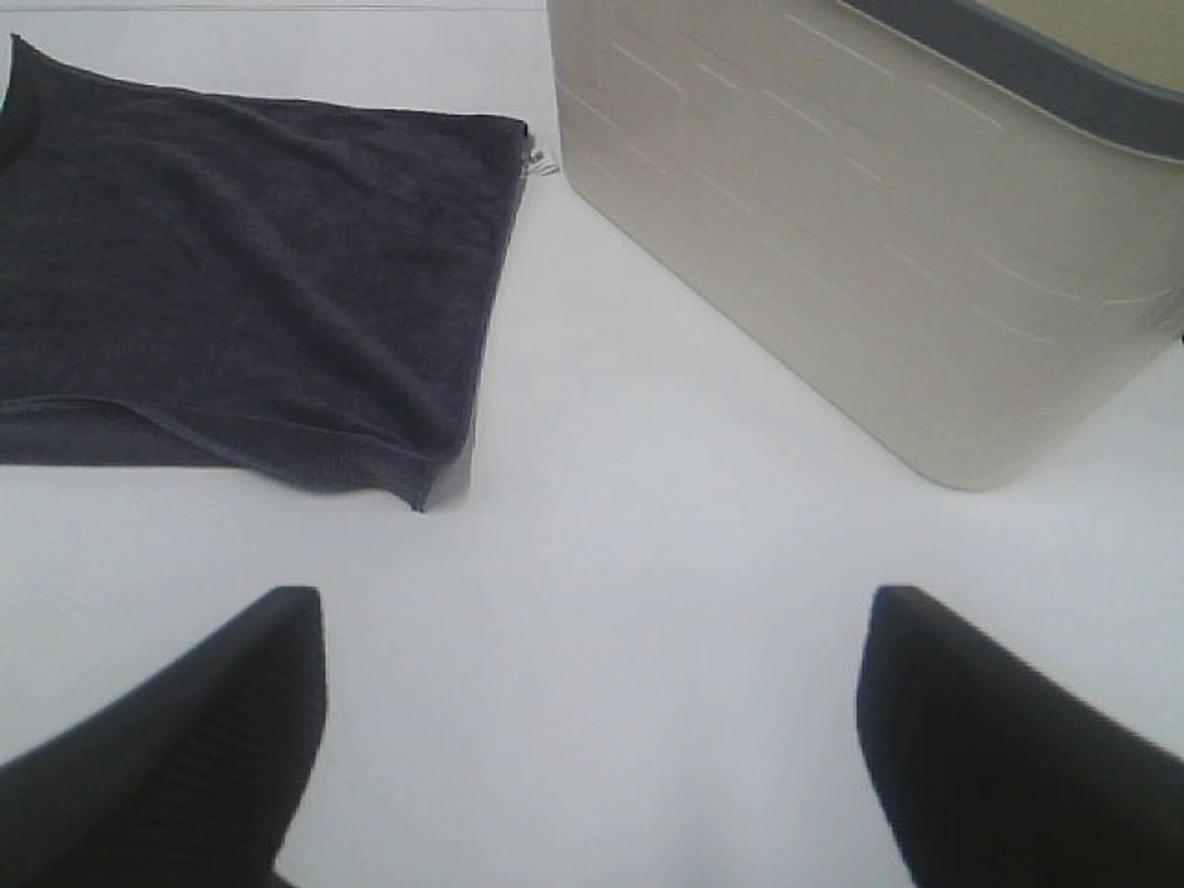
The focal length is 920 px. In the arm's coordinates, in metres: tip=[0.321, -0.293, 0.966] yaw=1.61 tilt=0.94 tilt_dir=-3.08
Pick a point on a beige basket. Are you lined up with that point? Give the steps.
Beige basket: at (870, 259)
Where the gripper would land, going straight down: (593, 883)
Error right in the picture ≈ 0.110 m
Error up in the picture ≈ 0.211 m
Picture right, in the arm's axes = (cos(yaw), sin(yaw)) = (cos(1.61), sin(1.61)) = (-0.039, 0.999)
Picture up, in the arm's axes = (-sin(yaw), cos(yaw)) = (-0.999, -0.039)
Move = error right · picture right + error up · picture up = 0.110 · (-0.039, 0.999) + 0.211 · (-0.999, -0.039) = (-0.215, 0.102) m
Target = tip + move = (0.321, -0.293) + (-0.215, 0.102) = (0.106, -0.191) m
Distance to move = √((-0.215)² + 0.102²) = 0.238 m
Lined up (within 0.02 m)? 0.238 ≥ 0.02, so no
